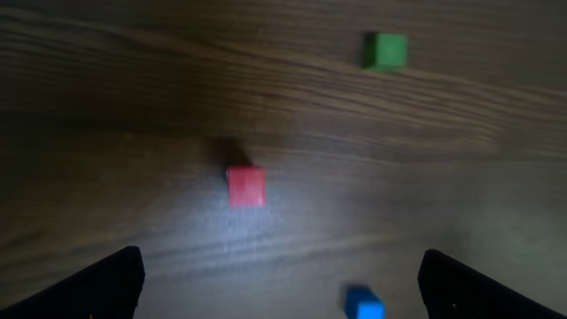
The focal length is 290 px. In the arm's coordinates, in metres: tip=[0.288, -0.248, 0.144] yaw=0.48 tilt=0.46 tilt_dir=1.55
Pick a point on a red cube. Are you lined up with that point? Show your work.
Red cube: at (245, 185)
Where the gripper would land: (245, 200)
Gap right in the picture ≈ 0.000 m
Gap up in the picture ≈ 0.011 m
Picture right, in the arm's axes = (cos(yaw), sin(yaw)) = (cos(0.48), sin(0.48)) = (0.887, 0.462)
Picture up, in the arm's axes = (-sin(yaw), cos(yaw)) = (-0.462, 0.887)
Move = gap right * picture right + gap up * picture up = 0.000 * (0.887, 0.462) + 0.011 * (-0.462, 0.887) = (-0.005, 0.010) m
Target = tip + move = (0.288, -0.248) + (-0.005, 0.010) = (0.283, -0.238) m
Distance to move = sqrt((-0.005)^2 + 0.010^2) = 0.011 m
Lined up (within 0.02 m)? 0.011 < 0.02, so yes
